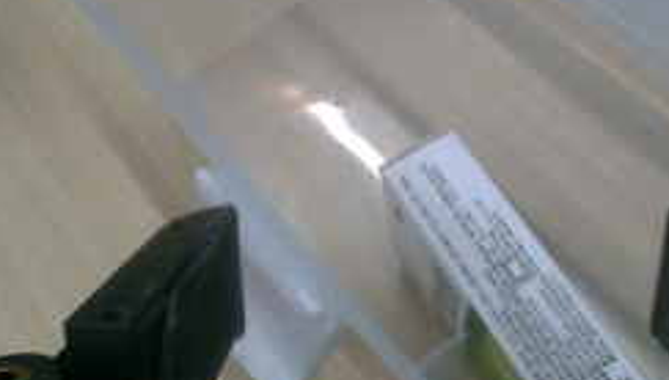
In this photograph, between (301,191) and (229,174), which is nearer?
(229,174)

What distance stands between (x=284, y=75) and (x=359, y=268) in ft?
0.386

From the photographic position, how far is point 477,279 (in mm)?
166

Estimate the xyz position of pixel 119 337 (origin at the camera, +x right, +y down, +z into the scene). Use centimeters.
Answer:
(-2.3, 1.6, 6.6)

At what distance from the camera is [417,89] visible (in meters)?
0.311

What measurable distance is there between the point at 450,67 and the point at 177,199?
15.5 cm

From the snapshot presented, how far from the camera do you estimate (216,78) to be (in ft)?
1.097

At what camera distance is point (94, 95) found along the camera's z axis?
34.2 cm

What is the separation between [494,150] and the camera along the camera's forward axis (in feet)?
0.948

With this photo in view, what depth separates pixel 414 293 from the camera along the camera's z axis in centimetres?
26.4

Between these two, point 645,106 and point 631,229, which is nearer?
point 631,229

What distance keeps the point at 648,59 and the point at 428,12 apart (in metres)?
0.120

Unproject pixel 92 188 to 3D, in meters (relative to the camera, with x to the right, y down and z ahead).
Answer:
(-0.121, -0.001, 0.316)

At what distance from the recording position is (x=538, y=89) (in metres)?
0.300

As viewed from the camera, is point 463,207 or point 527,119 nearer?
point 463,207

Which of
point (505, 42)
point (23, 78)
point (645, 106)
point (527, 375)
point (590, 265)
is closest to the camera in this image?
point (527, 375)

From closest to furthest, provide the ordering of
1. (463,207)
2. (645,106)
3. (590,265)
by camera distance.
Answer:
(463,207) → (590,265) → (645,106)

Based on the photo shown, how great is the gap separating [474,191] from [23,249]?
234 mm

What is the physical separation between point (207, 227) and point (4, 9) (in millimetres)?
360

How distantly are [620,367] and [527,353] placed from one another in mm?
24

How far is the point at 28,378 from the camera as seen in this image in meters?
0.066

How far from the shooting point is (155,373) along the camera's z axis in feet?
0.231

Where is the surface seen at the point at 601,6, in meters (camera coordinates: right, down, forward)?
(0.147, -0.101, 0.316)
